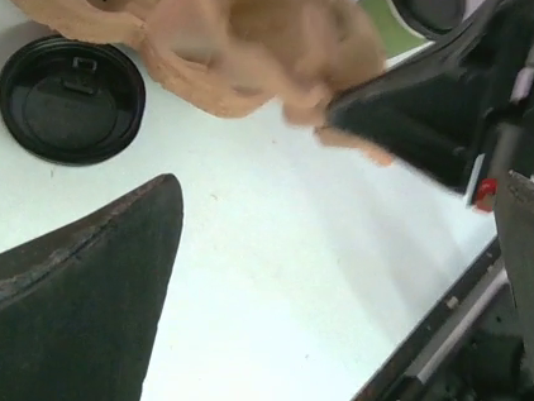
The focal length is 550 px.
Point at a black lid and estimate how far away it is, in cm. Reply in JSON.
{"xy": [70, 82], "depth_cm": 38.1}
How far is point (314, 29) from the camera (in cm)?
27.6
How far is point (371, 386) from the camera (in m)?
0.478
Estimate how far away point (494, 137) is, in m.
0.218
